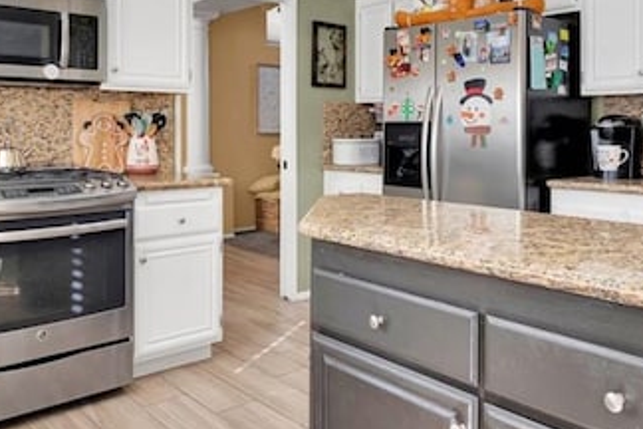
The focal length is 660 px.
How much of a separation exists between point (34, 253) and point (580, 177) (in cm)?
280

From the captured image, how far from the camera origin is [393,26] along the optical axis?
4.25 metres

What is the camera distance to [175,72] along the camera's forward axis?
3.45 m

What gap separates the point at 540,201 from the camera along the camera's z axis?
11.5 feet

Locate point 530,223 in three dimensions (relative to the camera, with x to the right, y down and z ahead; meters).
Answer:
(0.55, 0.02, 1.72)

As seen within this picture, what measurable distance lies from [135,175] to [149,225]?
19.6 inches

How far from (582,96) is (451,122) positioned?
76cm

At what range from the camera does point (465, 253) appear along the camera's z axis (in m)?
1.35

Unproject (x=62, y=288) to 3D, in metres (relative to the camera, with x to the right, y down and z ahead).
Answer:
(-1.10, 0.31, 2.84)

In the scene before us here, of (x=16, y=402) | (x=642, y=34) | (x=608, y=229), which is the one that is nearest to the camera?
(x=608, y=229)

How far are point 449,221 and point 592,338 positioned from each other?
61 centimetres

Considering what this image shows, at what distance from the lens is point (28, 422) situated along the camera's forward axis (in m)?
2.79

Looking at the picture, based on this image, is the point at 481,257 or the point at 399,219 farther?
the point at 399,219

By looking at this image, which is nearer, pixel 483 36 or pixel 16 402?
pixel 16 402

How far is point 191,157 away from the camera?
22.3ft

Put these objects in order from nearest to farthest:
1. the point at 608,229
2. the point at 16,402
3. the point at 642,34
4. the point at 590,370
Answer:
the point at 590,370, the point at 608,229, the point at 16,402, the point at 642,34

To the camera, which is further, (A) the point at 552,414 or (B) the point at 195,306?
(B) the point at 195,306

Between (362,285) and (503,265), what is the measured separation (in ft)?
1.48

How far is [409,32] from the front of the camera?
12.8 ft

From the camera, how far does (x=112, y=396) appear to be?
3.05m

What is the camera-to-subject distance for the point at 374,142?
468 centimetres

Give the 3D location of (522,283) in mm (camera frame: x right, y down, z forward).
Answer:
(387, 129, 1271)

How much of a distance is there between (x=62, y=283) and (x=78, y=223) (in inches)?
10.3
